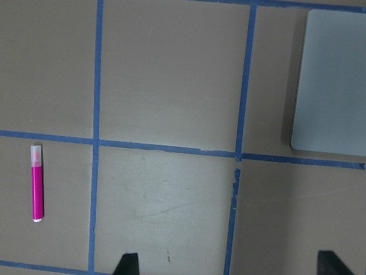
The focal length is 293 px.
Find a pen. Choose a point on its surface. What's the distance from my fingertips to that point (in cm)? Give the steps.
Where the fingertips would meet: at (226, 258), depth ≈ 16.0 cm
Pen: at (38, 183), depth ≈ 50.2 cm
Ahead = object depth - fingertip depth = 50.2 - 16.0 = 34.2 cm
Right of the fingertips ≈ -29.6 cm
Down from the fingertips ≈ -0.5 cm
Distance = √(ahead² + right² + down²) = √(34.2² + (-29.6)² + (-0.5)²) = 45.2 cm
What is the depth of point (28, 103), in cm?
49.1
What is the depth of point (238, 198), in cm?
49.5
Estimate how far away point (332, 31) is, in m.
0.447
